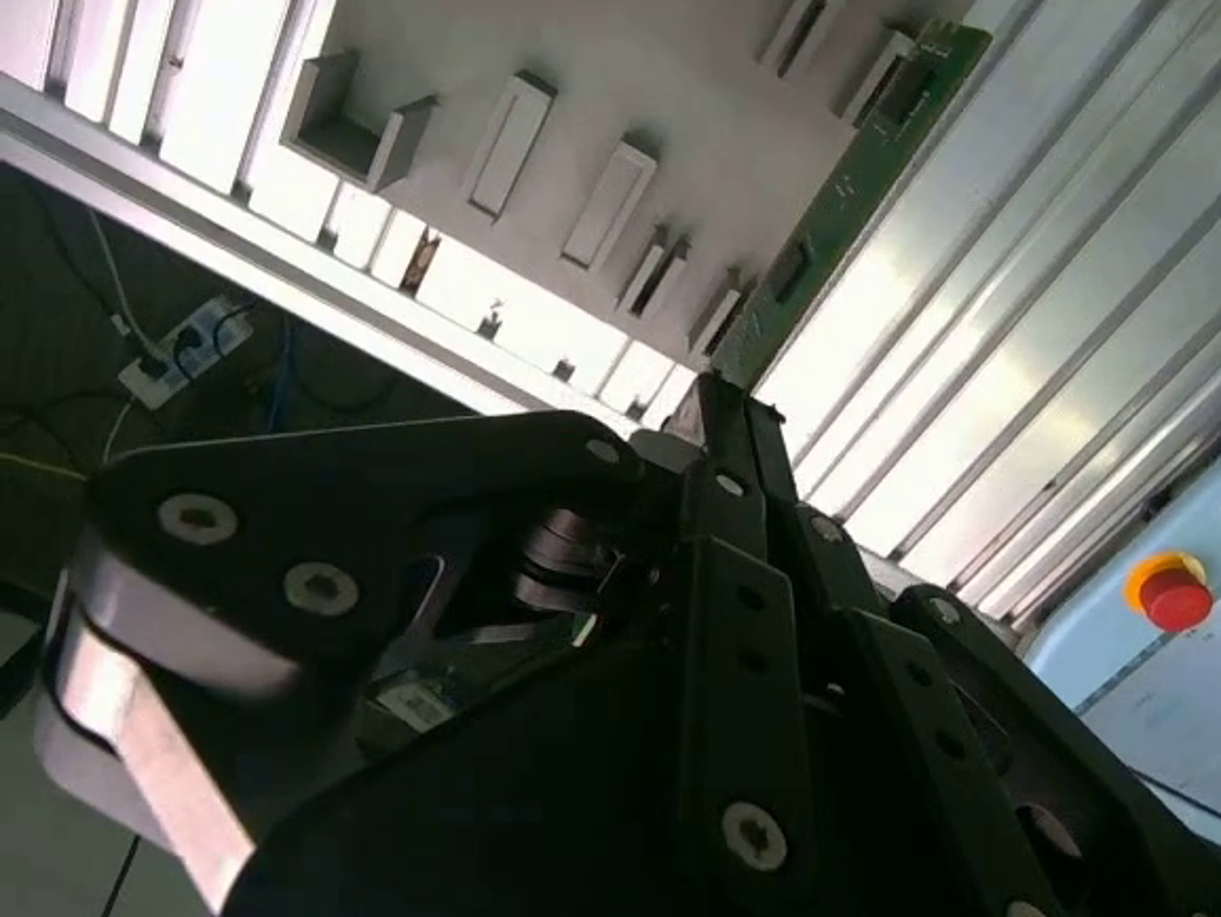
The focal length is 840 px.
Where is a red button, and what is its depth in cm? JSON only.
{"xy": [1175, 601], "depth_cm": 38.6}
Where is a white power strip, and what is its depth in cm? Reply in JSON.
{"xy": [214, 341], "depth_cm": 127.9}
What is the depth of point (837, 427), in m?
0.409
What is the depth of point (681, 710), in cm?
7.5
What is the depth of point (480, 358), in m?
0.398
